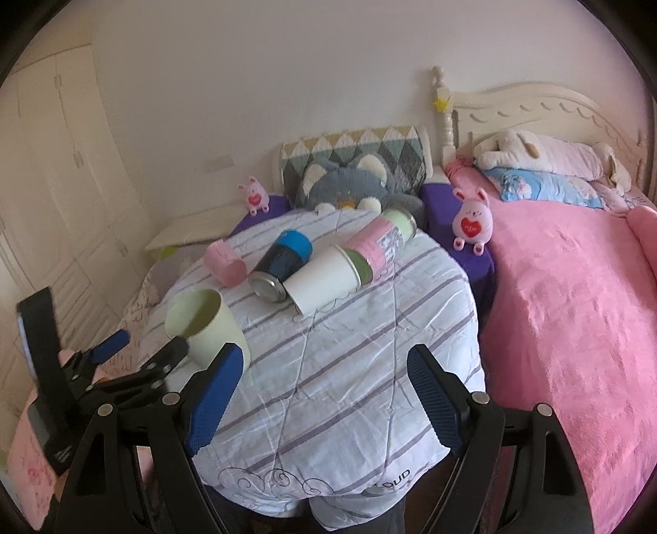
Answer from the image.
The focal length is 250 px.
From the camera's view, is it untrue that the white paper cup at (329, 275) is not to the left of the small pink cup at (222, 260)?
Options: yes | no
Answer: no
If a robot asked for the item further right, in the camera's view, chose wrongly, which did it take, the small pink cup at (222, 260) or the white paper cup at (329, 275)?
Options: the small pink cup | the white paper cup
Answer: the small pink cup
